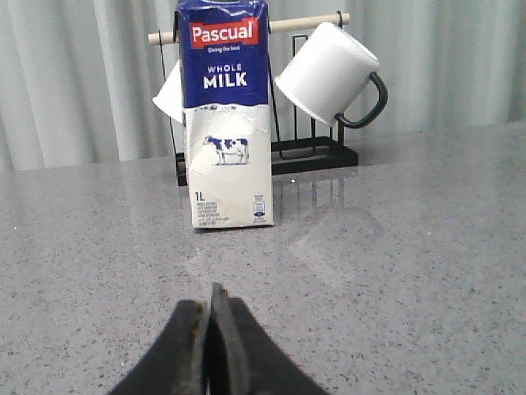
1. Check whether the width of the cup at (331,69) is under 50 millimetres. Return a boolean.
false
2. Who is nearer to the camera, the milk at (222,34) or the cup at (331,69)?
the milk
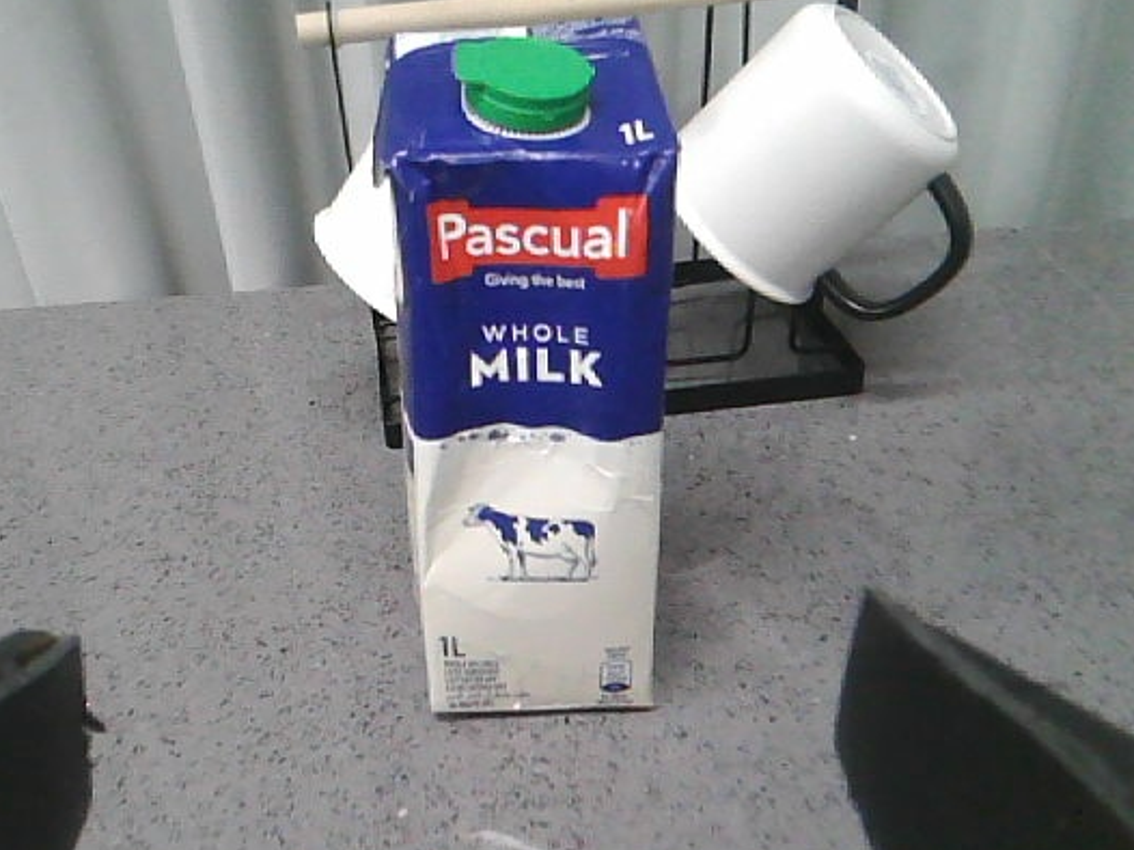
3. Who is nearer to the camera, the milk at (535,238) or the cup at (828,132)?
the milk
